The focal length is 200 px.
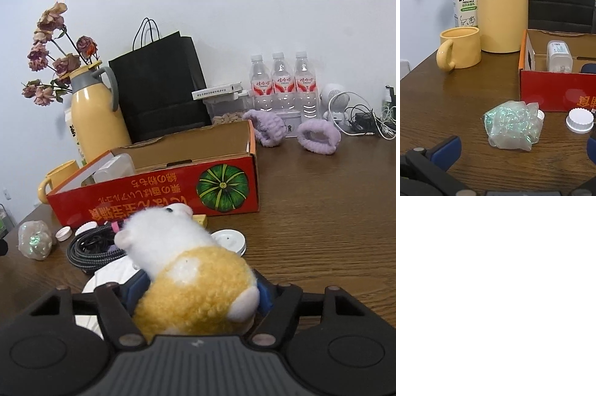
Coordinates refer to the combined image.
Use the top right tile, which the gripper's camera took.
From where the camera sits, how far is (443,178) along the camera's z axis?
74mm

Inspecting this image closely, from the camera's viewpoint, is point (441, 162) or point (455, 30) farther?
point (455, 30)

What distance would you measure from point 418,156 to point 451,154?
0.039 m

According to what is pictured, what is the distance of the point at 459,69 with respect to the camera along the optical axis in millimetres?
445

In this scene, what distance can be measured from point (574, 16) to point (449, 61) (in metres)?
0.400

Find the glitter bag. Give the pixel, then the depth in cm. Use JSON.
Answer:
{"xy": [514, 124], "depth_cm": 20.8}

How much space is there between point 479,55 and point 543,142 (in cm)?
29.1

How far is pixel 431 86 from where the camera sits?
0.389 meters

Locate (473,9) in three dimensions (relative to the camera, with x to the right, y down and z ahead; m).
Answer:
(-0.080, -0.267, 0.560)

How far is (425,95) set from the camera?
0.363 meters

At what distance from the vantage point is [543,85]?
27.0cm

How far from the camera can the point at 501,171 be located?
21.7cm

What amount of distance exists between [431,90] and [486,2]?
0.828ft

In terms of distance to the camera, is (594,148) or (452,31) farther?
(452,31)

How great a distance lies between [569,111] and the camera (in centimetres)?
27.0

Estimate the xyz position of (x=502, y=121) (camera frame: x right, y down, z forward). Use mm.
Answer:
(4, 25, 214)

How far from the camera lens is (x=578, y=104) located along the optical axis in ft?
0.914

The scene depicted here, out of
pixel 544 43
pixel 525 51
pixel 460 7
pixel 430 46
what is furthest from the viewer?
pixel 430 46
